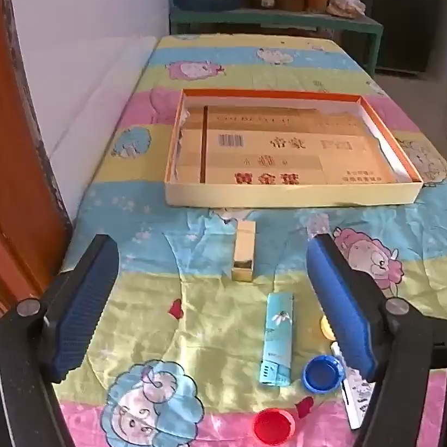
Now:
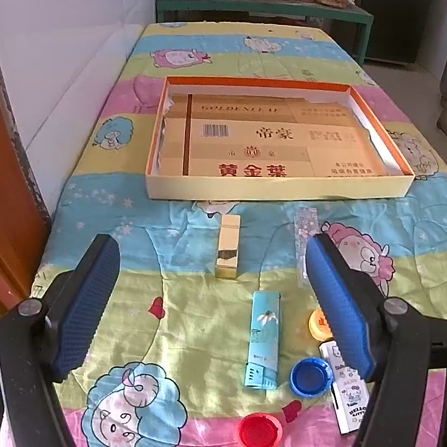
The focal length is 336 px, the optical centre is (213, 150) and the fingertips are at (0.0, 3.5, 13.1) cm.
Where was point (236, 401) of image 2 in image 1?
[251, 397]
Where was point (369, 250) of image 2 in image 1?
[379, 254]
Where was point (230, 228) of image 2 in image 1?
[245, 234]
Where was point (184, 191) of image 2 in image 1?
[201, 198]
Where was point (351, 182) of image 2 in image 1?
[361, 189]
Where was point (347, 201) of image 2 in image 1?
[358, 208]
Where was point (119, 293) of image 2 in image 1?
[139, 295]
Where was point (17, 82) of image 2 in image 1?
[41, 93]
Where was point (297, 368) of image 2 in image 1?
[310, 365]
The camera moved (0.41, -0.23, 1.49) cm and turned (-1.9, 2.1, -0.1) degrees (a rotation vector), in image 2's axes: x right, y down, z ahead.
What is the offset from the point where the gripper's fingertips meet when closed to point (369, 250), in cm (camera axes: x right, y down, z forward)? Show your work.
Same point in image 1: (379, 254)
Lens distortion: too large to triangulate
Estimated depth ≈ 29.4 cm
Right of the camera ≈ 15.3 cm
Down from the camera ≈ 9.8 cm
From the fingertips = (right, down, depth) - fingertips = (15.3, 9.8, 29.4) - (0.0, 3.5, 13.1) = (15.3, 6.3, 16.3) cm
Between the fingers? no
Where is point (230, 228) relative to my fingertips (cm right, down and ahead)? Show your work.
Same point in image 1: (245, 234)
Lens distortion: small
Without the rotation = (245, 234) rotated by (1.9, -2.1, 0.1) degrees = (232, 222)
Shift in y = 222 - 228 = -6 px, too small to triangulate
Estimated depth ≈ 29.7 cm
Right of the camera = (x - centre x) · depth / focal length = (230 - 213) · 29.7 / 336 = 1.5 cm
Down from the camera = (y - centre y) · depth / focal length = (228 - 150) · 29.7 / 336 = 6.9 cm
From the fingertips = (right, down, depth) - fingertips = (1.5, 6.9, 29.7) - (0.0, 3.5, 13.1) = (1.5, 3.4, 16.6) cm
Between the fingers? no
